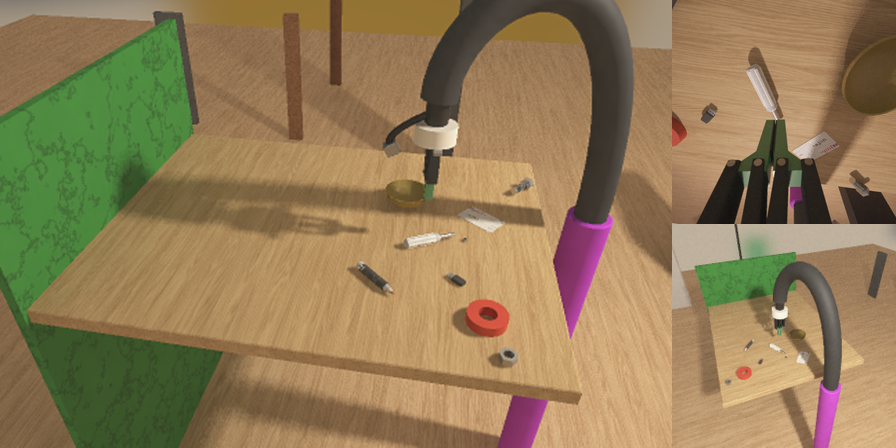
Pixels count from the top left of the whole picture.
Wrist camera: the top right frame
Distance from the claw tips to the plug @ column 708, row 115 is estimated at 164 millimeters.
Measured at the fingertips, my distance to the screwdriver @ column 762, row 89 is 79 millimeters.
Right now, the bolt @ column 860, row 187 is 308 millimeters from the gripper tips.
To reach the bowl @ column 872, row 79, the hand has to go right.
In the pointing direction, the distance still to close between the jaws and the card @ column 816, row 146 is 87 millimeters.
Relative to the gripper, the card @ column 816, row 146 is on the right.
Seen from the camera, the bowl @ column 872, row 79 lies at a depth of 169 millimeters.
In the wrist camera frame, the gripper points at the bowl @ column 872, row 79 by going up.
